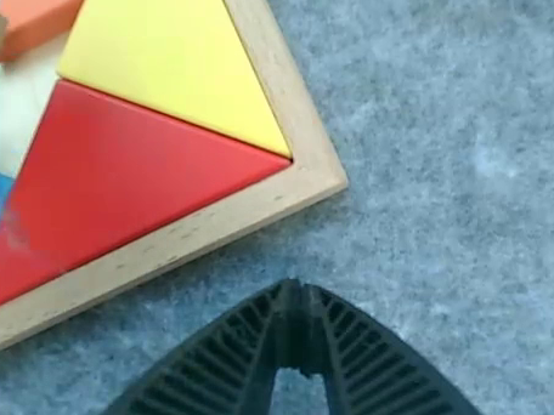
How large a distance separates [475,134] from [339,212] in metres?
0.039

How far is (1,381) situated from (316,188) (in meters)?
0.101

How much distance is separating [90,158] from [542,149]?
11.3 centimetres

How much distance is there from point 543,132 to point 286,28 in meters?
0.071

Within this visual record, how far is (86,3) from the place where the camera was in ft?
0.496

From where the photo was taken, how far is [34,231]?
14.8cm

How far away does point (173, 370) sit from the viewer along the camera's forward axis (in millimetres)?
97

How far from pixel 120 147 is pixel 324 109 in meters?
0.053

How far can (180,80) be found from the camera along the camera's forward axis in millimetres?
142

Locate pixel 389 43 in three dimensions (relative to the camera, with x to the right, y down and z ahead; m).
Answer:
(0.029, -0.042, 0.138)

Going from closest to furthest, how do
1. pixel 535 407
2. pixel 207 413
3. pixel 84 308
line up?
pixel 207 413
pixel 535 407
pixel 84 308

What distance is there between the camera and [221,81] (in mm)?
140

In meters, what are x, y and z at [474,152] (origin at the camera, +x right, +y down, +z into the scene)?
(0.048, -0.014, 0.130)

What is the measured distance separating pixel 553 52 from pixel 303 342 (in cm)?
9.1

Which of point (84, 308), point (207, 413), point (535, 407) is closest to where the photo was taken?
point (207, 413)

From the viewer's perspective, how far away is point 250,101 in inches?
5.40

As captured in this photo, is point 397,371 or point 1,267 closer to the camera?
point 397,371

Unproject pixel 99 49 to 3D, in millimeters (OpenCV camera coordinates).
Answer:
(-46, -42, 149)

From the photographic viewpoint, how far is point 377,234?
134 millimetres

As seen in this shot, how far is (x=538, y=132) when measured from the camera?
0.413 feet

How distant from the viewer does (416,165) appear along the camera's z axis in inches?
5.25

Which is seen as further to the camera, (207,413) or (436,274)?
(436,274)

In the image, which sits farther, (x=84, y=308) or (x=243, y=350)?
(x=84, y=308)
